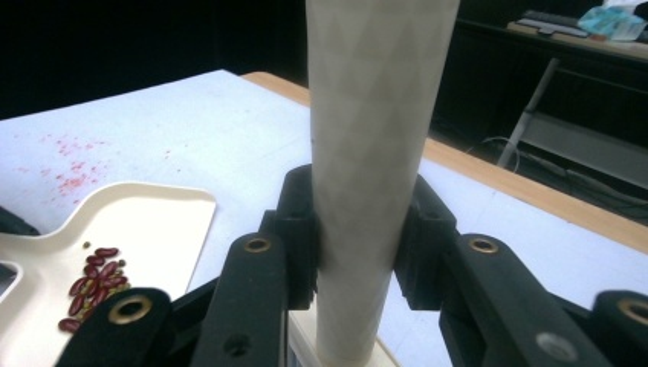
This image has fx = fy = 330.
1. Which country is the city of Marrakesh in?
Morocco
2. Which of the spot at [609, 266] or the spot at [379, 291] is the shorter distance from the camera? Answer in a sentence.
From the camera's viewpoint, the closer of the spot at [609, 266] and the spot at [379, 291] is the spot at [379, 291].
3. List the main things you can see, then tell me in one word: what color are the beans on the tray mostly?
Red
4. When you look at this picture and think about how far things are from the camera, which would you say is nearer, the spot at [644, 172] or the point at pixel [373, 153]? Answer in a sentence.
Comparing the spot at [644, 172] and the point at pixel [373, 153], the smaller distance from the camera belongs to the point at pixel [373, 153].
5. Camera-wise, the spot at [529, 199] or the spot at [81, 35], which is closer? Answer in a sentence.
Of the spot at [529, 199] and the spot at [81, 35], nearest the camera position is the spot at [529, 199].
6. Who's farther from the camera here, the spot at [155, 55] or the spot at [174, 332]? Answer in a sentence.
In terms of distance to the camera, between the spot at [155, 55] and the spot at [174, 332] the larger belongs to the spot at [155, 55].
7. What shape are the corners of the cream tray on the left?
Rounded
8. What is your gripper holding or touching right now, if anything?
A pale, patterned cylindrical object
